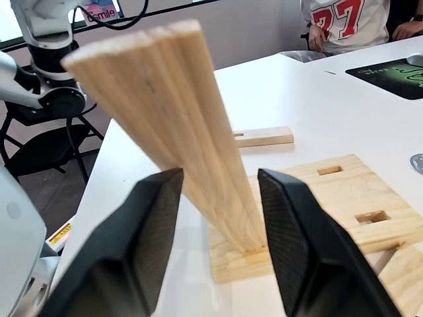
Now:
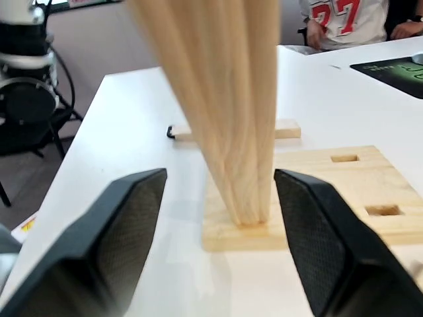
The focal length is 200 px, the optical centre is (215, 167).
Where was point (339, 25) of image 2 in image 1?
[340, 28]
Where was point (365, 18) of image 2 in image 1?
[366, 19]
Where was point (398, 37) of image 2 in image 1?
[400, 38]
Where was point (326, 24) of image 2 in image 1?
[327, 28]
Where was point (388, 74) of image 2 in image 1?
[382, 77]
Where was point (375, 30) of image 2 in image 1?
[377, 31]
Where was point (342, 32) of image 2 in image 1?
[343, 35]
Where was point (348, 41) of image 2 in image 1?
[349, 43]
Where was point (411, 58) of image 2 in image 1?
[406, 59]
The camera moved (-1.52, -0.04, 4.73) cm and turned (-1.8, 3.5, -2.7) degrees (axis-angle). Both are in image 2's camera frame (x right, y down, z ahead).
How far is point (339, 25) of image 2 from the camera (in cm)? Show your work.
Same point in image 1: (340, 28)
Lens distortion: small
Without the rotation = (340, 28) rotated by (1.8, -3.5, 2.7) degrees = (332, 30)
Disparity in x = 332 - 339 = -7 px, too small to triangulate
Depth by eye ~ 117.5 cm
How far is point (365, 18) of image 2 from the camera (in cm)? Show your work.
Same point in image 1: (366, 19)
Lens distortion: small
Without the rotation = (366, 19) rotated by (1.8, -3.5, 2.7) degrees = (357, 23)
Disparity in x = 357 - 365 = -8 px, too small to triangulate
Depth by eye ~ 110.5 cm
